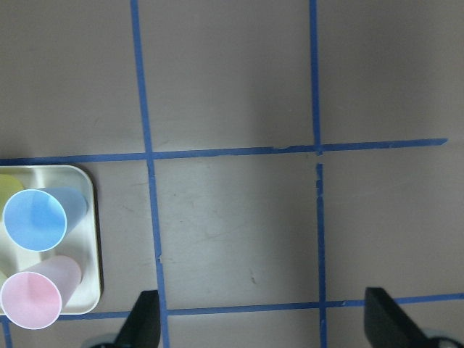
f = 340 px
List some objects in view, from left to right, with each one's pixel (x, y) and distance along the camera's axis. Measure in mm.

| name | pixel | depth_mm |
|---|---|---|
| yellow plastic cup | [9, 185] | 465 |
| pink plastic cup | [33, 298] | 422 |
| blue plastic cup | [35, 220] | 424 |
| white tray | [81, 243] | 489 |

